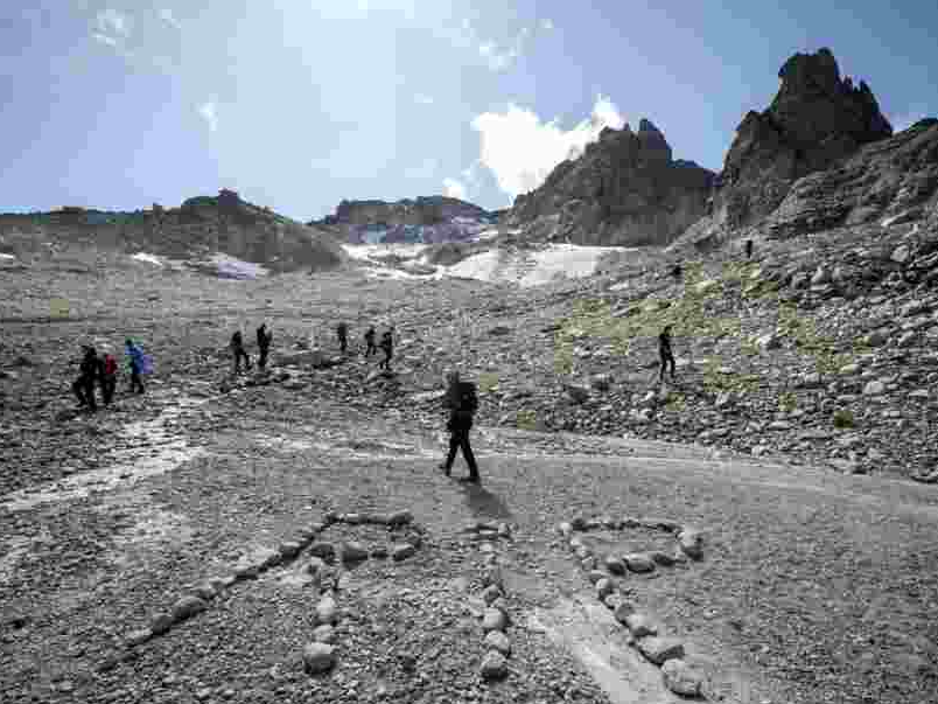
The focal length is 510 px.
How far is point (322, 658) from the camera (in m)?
4.797
